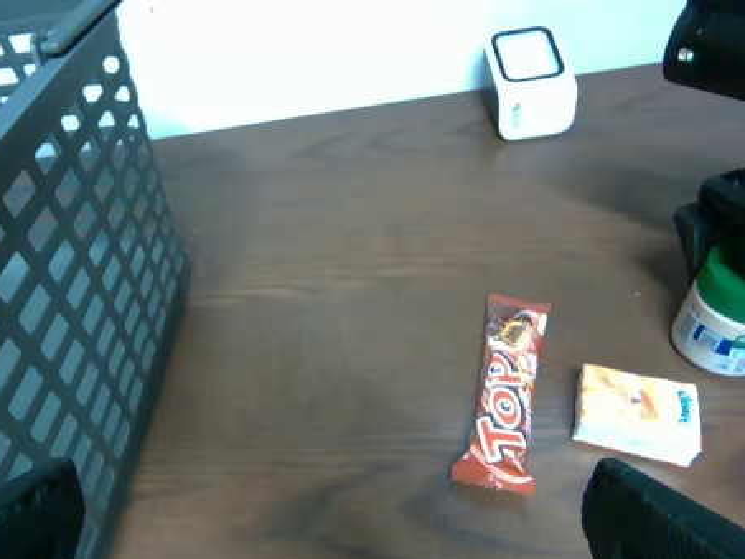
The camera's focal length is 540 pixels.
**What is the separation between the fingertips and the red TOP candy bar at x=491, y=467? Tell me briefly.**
About 11.9 in.

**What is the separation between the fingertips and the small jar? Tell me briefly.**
About 15.0 in.

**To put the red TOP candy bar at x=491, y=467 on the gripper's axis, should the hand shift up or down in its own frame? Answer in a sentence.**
It's down.

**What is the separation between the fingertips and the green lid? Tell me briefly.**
About 14.6 in.

